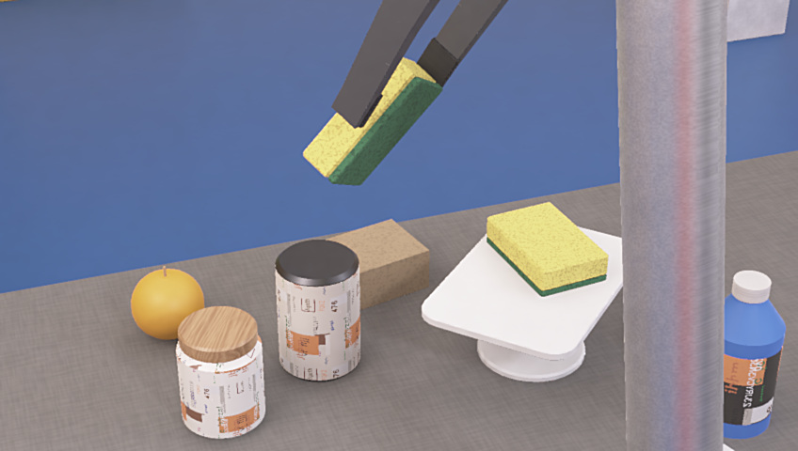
Input: How big is the depth gap between the box located at column 387, row 262 and the jar located at column 220, row 372, in m? Answer in JSON.
Output: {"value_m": 0.20}
Input: In this photo, does the bottle located at column 750, row 355 lie less than 0.5 m from the point the shot was taken from? Answer in JSON.
Output: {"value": false}
Input: Estimate the camera's range to the sponge located at column 379, row 133. Use m. Answer in JSON.
Output: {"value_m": 0.96}
